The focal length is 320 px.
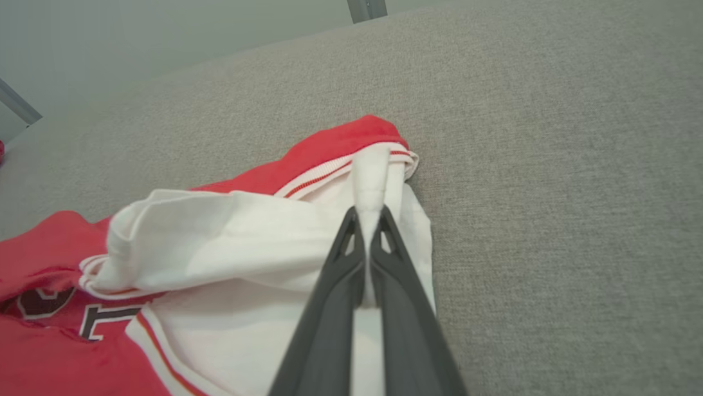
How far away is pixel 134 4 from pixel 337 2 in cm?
44.3

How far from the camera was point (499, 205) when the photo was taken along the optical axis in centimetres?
15.4

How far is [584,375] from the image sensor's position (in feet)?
0.360

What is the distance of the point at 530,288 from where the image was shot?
5.11 inches

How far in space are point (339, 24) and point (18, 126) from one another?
979mm

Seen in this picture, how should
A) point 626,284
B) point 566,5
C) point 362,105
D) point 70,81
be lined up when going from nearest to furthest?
point 626,284, point 362,105, point 566,5, point 70,81

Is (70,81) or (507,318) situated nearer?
(507,318)

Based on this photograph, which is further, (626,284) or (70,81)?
(70,81)

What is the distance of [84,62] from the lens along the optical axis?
2.531 ft

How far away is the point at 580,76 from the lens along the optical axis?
0.631 feet

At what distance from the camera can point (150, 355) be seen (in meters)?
0.143

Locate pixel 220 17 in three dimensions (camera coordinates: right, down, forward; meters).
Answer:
(-0.285, -0.391, 0.670)

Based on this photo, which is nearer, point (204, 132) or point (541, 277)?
point (541, 277)

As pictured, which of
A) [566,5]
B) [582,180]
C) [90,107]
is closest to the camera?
[582,180]

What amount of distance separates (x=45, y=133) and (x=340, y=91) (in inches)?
16.92

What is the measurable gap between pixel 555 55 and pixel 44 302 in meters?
0.369

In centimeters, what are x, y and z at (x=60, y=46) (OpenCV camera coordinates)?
(-71.2, -37.1, 73.8)

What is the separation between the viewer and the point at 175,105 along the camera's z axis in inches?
12.93

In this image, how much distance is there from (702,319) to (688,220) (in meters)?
0.042

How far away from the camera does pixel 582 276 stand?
0.127m

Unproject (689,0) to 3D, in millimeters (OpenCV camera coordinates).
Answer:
(263, -153, 221)

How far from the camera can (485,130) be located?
184 millimetres

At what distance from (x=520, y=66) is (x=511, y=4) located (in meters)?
0.119
